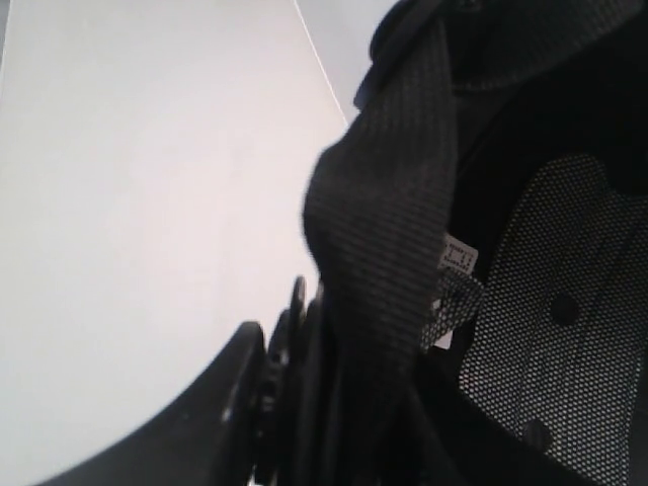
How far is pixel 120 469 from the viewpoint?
61 mm

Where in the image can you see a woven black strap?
(385,203)

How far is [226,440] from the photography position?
7.0cm

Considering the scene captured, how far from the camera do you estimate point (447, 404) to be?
0.269 ft

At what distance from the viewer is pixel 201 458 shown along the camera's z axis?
6.5 cm

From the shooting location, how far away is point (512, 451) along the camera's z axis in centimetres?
6.9

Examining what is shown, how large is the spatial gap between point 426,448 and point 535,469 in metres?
0.014

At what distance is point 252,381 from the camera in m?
0.092

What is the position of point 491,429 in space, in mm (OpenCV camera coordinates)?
(25, 31, 75)

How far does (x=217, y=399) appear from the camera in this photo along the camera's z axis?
3.20 inches

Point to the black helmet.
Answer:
(547, 305)

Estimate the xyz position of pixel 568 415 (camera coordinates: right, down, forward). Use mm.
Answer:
(86, 68, 175)

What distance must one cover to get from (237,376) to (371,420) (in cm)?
2.5

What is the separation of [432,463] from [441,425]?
0.42 inches

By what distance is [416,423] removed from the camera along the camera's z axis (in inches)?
3.00
